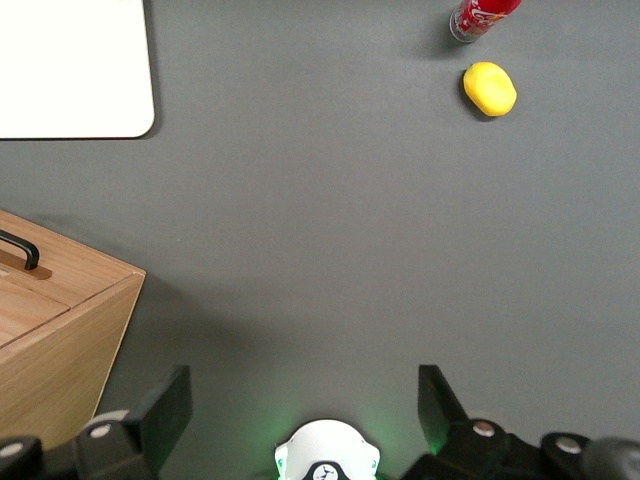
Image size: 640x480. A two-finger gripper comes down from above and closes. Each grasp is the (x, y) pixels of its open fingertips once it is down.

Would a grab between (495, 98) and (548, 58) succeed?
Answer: No

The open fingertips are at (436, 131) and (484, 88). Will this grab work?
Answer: No

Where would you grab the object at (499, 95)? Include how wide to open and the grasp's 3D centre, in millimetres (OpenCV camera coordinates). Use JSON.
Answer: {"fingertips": [[462, 113], [510, 68]], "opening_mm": 88, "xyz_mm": [228, -211, 541]}

